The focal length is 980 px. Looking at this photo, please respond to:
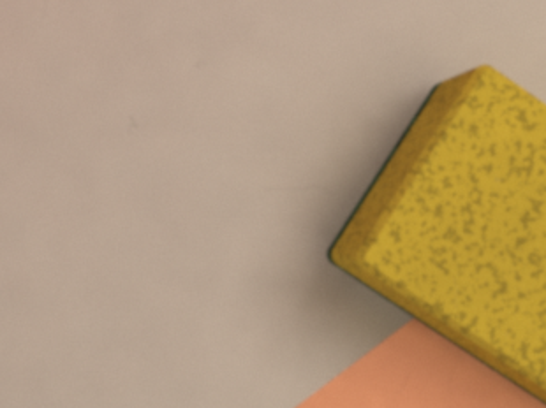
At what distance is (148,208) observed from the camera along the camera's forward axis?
1.051 ft

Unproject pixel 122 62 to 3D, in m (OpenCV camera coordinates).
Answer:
(-0.049, -0.046, 0.320)

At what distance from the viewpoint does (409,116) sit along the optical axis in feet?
1.106

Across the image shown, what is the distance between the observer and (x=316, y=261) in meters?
0.330

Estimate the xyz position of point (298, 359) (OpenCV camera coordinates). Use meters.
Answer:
(0.009, 0.052, 0.328)

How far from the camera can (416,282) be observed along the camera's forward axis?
0.965 feet

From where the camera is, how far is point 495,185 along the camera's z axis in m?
0.299

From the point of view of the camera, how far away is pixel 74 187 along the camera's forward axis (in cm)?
31.6

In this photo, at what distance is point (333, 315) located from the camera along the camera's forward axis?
331 millimetres

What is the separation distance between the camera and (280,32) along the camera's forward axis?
1.082ft

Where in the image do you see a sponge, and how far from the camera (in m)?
[545, 257], 0.301 m
